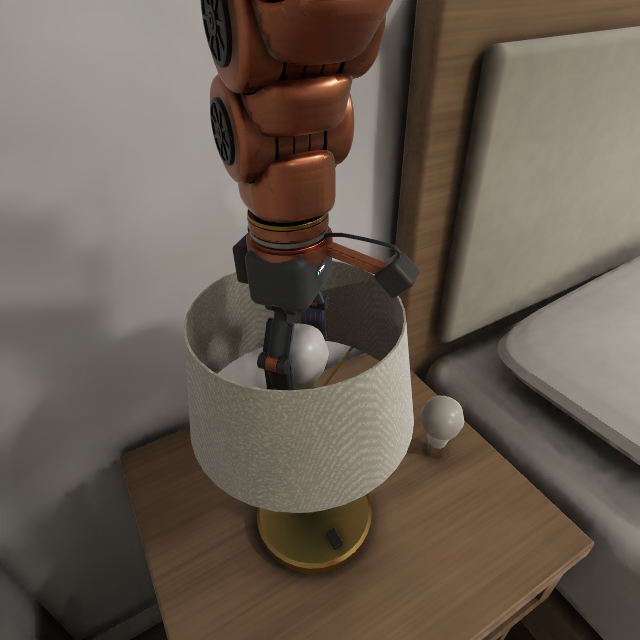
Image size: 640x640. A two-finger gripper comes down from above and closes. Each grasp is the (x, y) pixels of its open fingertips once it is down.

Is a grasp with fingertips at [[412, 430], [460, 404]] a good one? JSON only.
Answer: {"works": true}

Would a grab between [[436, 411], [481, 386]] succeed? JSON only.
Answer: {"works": false, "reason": "finger_hits_object"}

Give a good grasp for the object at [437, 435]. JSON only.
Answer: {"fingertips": [[412, 413], [470, 429]]}

